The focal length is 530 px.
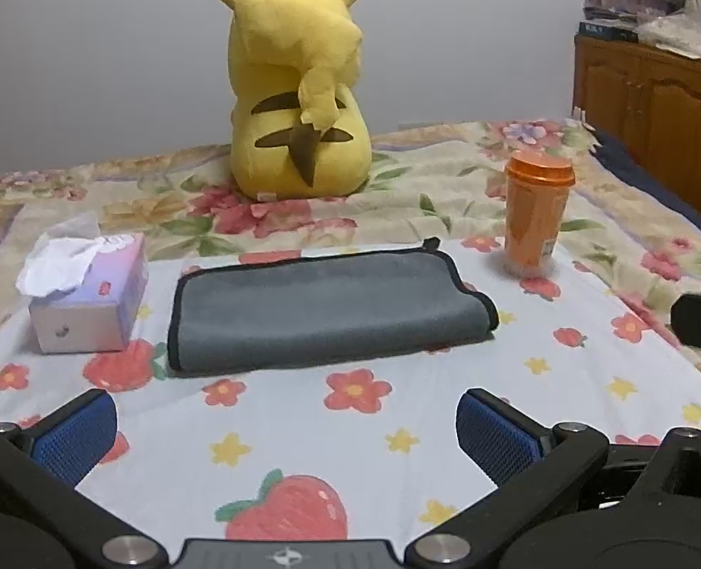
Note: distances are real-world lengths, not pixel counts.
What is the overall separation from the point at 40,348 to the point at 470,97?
6.046ft

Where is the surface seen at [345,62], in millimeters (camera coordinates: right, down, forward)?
(-3, -343, 769)

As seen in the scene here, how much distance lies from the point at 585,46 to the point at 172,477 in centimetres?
213.1

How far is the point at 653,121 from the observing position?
1.538m

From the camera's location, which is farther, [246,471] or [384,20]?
[384,20]

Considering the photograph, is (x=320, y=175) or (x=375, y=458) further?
(x=320, y=175)

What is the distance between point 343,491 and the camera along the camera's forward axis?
1.114 ft

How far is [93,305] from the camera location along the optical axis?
1.448ft

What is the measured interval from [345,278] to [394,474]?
27.1 cm

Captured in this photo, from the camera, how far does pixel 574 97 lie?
1.997 metres

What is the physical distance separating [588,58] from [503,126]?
3.269ft

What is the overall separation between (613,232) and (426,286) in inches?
15.52

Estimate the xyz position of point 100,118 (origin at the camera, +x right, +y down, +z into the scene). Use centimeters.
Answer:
(-87.0, -58.6, 165.1)

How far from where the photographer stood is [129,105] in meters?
1.654

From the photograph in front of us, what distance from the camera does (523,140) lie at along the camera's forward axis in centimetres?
115.1

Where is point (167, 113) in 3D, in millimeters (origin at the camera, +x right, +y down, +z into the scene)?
(-630, -601, 1703)

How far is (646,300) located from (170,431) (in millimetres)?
558

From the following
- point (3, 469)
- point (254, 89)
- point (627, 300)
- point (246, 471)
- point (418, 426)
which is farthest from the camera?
point (254, 89)

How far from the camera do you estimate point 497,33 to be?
1812 millimetres

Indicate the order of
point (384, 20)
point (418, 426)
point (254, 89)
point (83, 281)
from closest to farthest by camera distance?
point (418, 426)
point (83, 281)
point (254, 89)
point (384, 20)

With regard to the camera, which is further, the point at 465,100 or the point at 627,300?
the point at 465,100

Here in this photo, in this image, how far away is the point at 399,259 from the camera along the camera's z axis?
621mm

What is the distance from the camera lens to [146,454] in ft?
1.169
